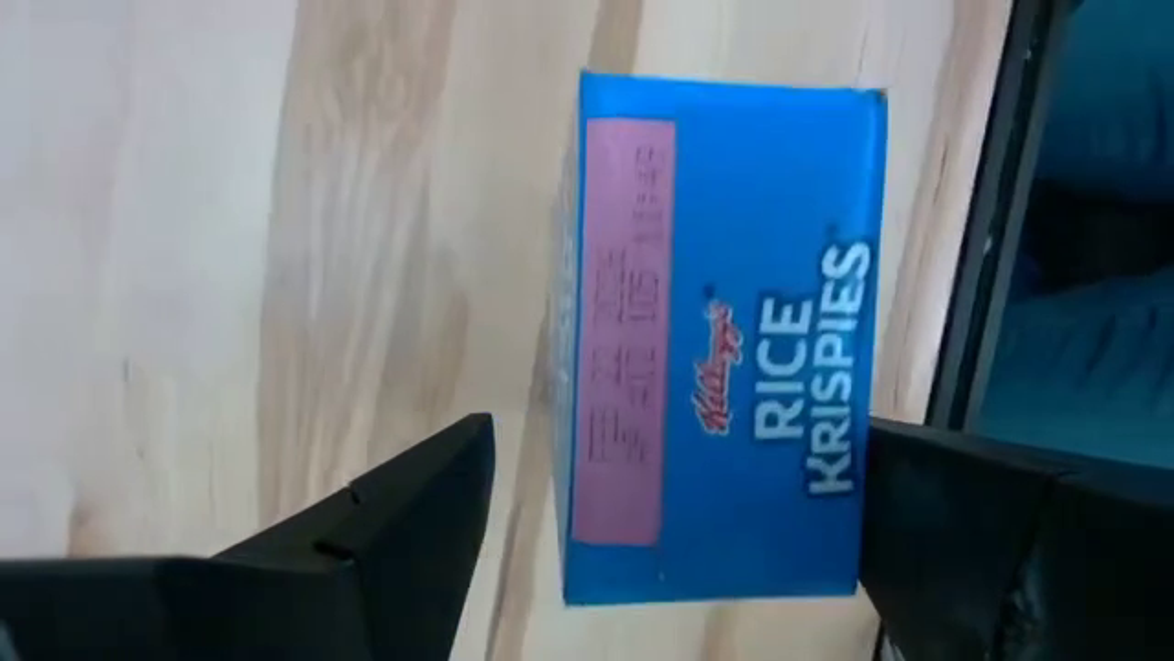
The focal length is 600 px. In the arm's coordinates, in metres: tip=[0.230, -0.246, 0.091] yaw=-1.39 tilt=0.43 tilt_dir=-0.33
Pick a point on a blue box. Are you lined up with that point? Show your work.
Blue box: at (719, 340)
Where the gripper would land: (647, 439)
Offset right in the picture ~ -0.002 m
Offset up in the picture ~ 0.018 m
Picture right, in the arm's axes = (cos(yaw), sin(yaw)) = (cos(-1.39), sin(-1.39)) = (0.180, -0.984)
Picture up, in the arm's axes = (-sin(yaw), cos(yaw)) = (0.984, 0.180)
Move = offset right * picture right + offset up * picture up = -0.002 * (0.180, -0.984) + 0.018 * (0.984, 0.180) = (0.017, 0.005) m
Goal = tip + move = (0.230, -0.246) + (0.017, 0.005) = (0.247, -0.241) m
Distance to move = sqrt(0.017**2 + 0.005**2) = 0.018 m
Lined up (within 0.02 m)? 0.018 < 0.02, so yes
